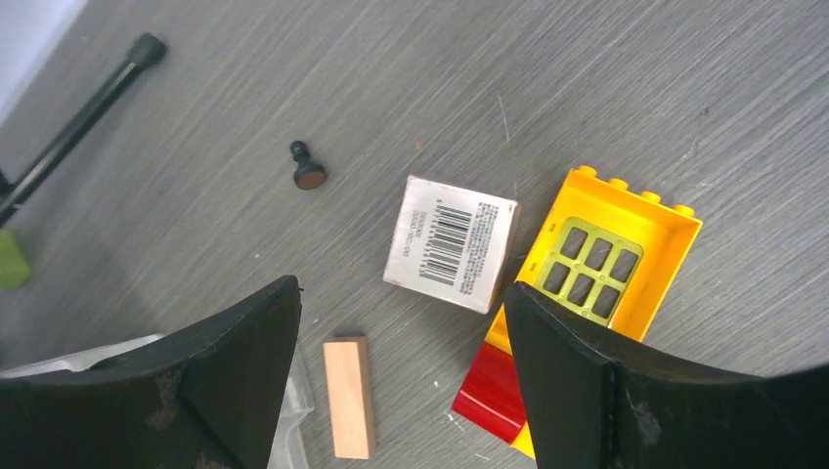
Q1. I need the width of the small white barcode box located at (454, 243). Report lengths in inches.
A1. 2.2

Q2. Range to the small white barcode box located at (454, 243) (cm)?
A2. 21.0

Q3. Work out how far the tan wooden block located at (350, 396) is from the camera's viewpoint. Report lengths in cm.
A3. 26.5

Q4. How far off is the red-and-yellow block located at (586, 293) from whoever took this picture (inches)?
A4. 9.2

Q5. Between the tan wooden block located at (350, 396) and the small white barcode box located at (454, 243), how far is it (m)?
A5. 0.126

